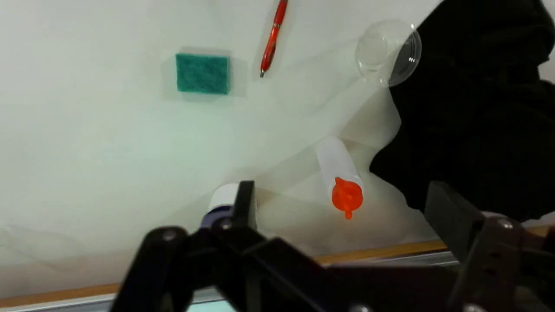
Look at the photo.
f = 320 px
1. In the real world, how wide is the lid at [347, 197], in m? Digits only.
0.04
